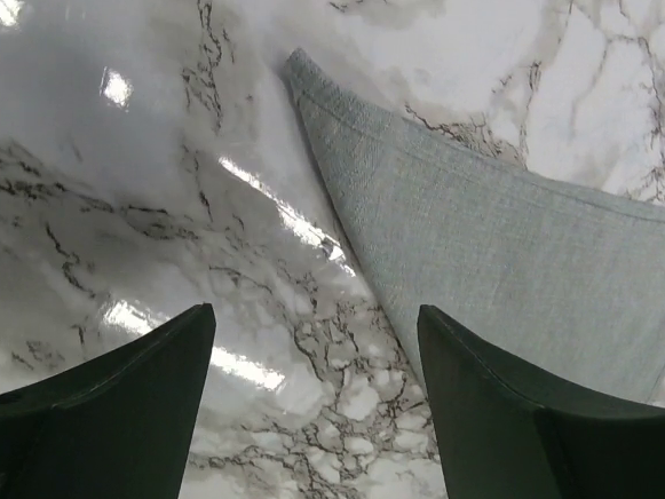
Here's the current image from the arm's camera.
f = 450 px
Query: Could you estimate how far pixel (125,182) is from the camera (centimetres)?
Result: 14.8 centimetres
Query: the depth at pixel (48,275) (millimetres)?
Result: 146 millimetres
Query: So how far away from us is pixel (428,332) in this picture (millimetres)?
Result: 137 millimetres
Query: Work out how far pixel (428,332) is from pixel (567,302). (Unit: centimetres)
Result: 22.1 centimetres
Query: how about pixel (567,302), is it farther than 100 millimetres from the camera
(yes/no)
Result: yes
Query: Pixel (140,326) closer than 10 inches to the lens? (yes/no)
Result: yes
